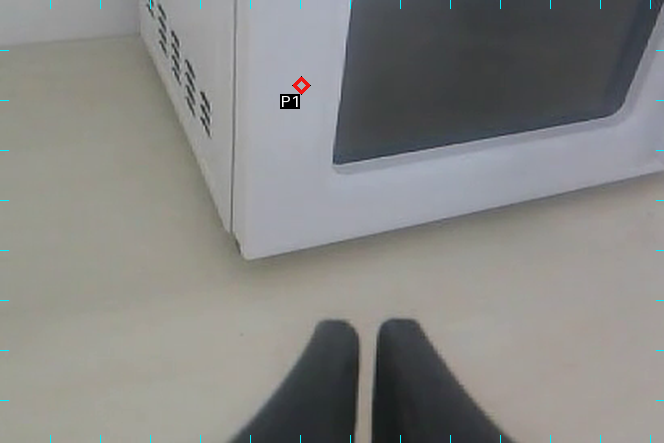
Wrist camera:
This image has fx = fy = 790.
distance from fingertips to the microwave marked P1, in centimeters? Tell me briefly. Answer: Measured from the fingertips, the microwave marked P1 is 32.1 centimeters away.
